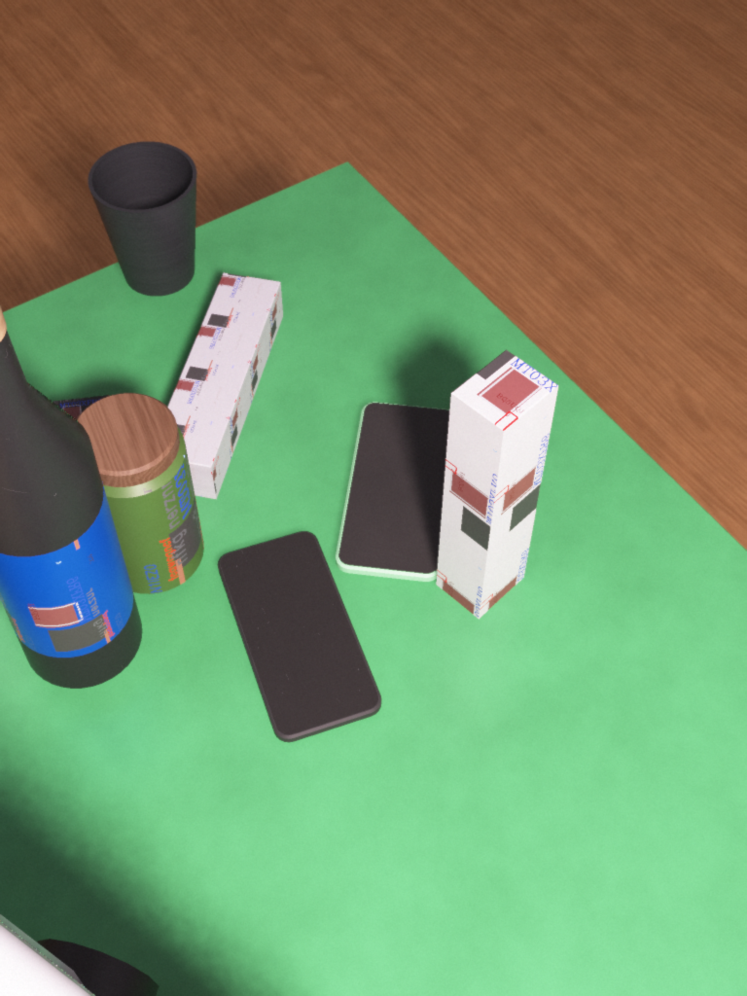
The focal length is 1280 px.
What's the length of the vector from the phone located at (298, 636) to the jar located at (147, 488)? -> Straight line: 142 mm.
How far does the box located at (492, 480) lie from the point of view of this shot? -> About 717 mm.
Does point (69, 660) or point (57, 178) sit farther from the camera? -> The more distant is point (57, 178).
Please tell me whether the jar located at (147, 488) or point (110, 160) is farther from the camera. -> It's point (110, 160).
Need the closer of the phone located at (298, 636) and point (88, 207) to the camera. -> The phone located at (298, 636) is closest.
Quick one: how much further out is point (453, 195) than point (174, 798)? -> Estimated 1696 mm.
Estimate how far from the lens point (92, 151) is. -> It's about 2533 mm away.
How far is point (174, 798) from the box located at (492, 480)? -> They're about 269 mm apart.
